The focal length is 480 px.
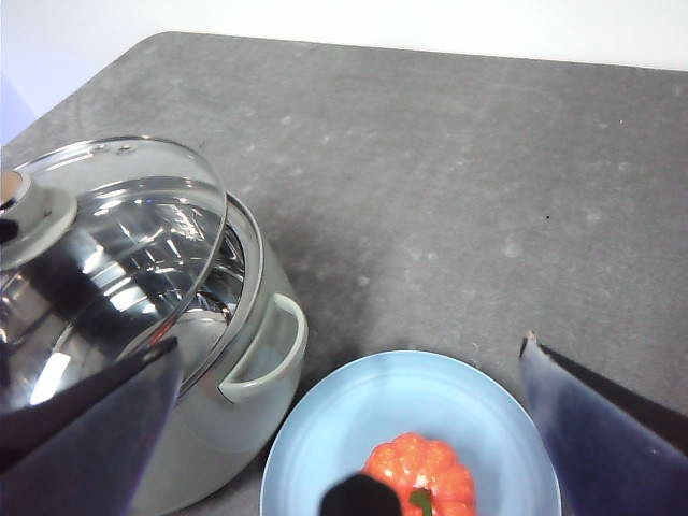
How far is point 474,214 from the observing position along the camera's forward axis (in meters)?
0.504

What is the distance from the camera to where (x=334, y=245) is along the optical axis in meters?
0.510

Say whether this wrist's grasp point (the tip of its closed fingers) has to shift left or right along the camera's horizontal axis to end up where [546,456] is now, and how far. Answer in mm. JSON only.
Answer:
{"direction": "right", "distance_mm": 130}

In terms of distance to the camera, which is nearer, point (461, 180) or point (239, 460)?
point (239, 460)

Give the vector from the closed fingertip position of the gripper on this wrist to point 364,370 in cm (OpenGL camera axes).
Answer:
(1.0, -6.6, -25.8)

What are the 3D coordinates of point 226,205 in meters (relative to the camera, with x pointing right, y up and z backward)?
(-0.092, 0.037, -0.353)

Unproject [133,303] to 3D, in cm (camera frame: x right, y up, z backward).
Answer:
(-20.3, -4.4, -45.1)

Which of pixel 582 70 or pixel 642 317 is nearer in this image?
pixel 642 317

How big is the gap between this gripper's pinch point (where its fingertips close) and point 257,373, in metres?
0.194

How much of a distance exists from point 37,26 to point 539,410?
138.5 cm

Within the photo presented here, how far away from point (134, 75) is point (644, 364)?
85.6cm

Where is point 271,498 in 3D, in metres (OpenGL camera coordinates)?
(-0.057, -0.170, -0.342)

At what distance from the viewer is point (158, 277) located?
0.449 m

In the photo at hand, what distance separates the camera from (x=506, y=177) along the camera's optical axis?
0.529m

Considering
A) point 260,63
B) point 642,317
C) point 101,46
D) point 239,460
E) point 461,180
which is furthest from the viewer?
point 101,46

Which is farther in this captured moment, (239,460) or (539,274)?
(539,274)

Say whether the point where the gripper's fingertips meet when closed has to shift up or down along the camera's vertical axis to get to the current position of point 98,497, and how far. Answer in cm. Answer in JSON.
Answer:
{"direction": "down", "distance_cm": 2.0}

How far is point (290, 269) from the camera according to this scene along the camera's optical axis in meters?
0.499

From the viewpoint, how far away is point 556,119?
57.7 centimetres

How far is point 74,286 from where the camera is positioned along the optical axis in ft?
1.360

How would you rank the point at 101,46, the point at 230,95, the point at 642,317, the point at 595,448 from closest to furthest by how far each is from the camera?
the point at 595,448 < the point at 642,317 < the point at 230,95 < the point at 101,46

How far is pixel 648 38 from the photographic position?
592 mm

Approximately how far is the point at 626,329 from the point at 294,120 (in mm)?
478

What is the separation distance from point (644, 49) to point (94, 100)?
2.677 feet

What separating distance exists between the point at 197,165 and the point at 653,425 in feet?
1.157

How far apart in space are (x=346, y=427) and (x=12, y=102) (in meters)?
1.536

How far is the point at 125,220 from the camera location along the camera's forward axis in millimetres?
414
